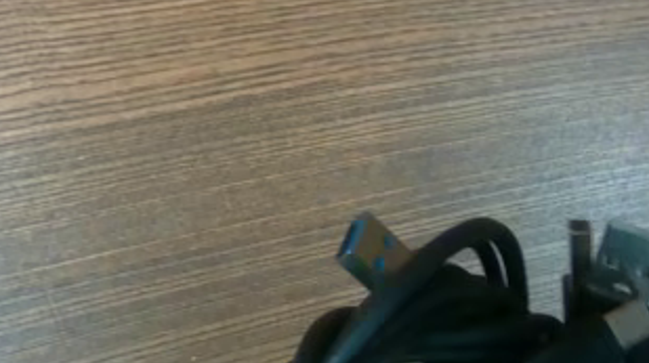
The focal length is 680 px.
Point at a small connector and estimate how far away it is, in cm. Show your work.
Position in the image: (370, 254)
Endpoints: (349, 271), (389, 231)
Size in the image = √((389 − 349)² + (271 − 231)²) = 57 px
Actual size ≈ 1.0 cm
Distance from the camera = focal length × actual size ÷ size in the image = 680 × 1.0 ÷ 57 = 11.9 cm
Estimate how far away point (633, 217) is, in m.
0.290
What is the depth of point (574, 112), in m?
0.287
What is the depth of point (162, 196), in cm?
24.5
